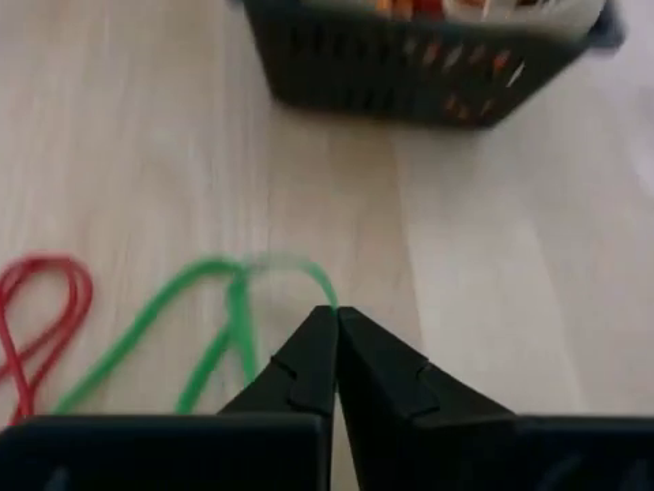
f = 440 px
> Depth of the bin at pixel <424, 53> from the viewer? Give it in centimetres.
about 13.9 centimetres
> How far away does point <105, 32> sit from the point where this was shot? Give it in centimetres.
about 19.1 centimetres
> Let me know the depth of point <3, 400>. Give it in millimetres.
about 117 millimetres
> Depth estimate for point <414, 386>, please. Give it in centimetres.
about 6.7 centimetres
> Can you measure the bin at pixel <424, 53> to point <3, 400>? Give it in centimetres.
about 16.1 centimetres
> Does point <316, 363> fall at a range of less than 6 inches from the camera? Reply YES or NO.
YES
